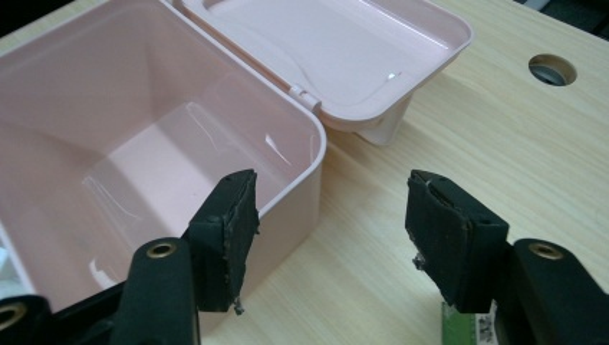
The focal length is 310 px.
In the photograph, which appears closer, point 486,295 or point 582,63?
point 486,295

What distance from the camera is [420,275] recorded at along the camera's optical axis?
25.5 centimetres

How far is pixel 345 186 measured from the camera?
11.60 inches

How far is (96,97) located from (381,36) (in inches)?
9.94

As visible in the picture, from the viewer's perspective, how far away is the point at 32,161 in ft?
0.87

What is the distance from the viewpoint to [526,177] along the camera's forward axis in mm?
291

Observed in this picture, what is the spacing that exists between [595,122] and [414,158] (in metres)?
0.19

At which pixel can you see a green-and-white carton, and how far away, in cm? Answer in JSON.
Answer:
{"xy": [467, 327], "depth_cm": 19.8}

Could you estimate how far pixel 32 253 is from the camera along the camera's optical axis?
0.17 m

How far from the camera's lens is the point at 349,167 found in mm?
303

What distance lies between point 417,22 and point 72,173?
347mm

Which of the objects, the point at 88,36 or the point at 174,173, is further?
the point at 174,173

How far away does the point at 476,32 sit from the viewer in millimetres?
382

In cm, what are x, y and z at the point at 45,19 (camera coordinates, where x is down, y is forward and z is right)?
(-21.1, 42.5, -35.4)

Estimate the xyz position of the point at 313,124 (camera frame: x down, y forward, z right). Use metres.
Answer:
(-0.028, 0.177, 0.006)

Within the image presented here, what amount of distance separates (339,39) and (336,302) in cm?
21.5

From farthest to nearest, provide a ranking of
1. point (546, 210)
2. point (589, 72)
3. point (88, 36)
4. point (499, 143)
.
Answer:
point (589, 72) > point (499, 143) > point (546, 210) > point (88, 36)

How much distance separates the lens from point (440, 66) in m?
0.22
